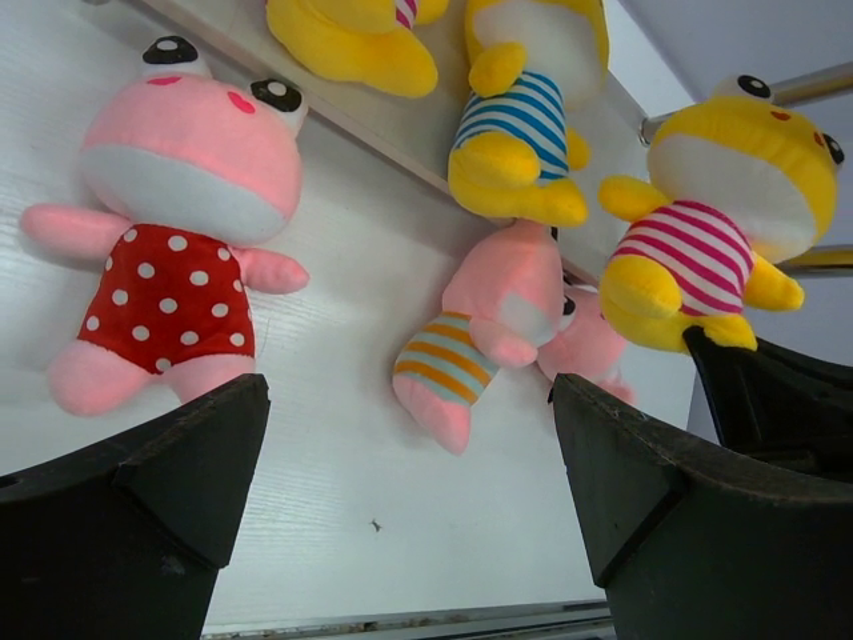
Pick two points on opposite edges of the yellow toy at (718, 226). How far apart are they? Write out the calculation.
True size ≈ 13.4 cm
Endpoints: (648, 154), (796, 308)
Size in the image = √((796 - 648)² + (308 - 154)²) = 214 px
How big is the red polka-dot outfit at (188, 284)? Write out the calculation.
True size ≈ 7.6 cm
Endpoints: (155, 372), (207, 237)
Size in the image = √((207 - 155)² + (372 - 237)²) = 145 px
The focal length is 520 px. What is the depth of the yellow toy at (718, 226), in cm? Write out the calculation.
Depth = focal length · true size / size in the image = 520 · 13.4 / 214 = 32.6 cm
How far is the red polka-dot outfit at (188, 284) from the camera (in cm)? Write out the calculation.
Depth = focal length · true size / size in the image = 520 · 7.6 / 145 = 27.3 cm
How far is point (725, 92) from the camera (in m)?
0.349
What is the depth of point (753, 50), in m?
0.670
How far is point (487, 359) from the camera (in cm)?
38.6
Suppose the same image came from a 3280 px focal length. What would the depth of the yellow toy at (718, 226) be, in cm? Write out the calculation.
Depth = focal length · true size / size in the image = 3280 · 13.4 / 214 = 205.4 cm
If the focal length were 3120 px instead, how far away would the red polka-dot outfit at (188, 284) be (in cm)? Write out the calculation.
Depth = focal length · true size / size in the image = 3120 · 7.6 / 145 = 163.5 cm
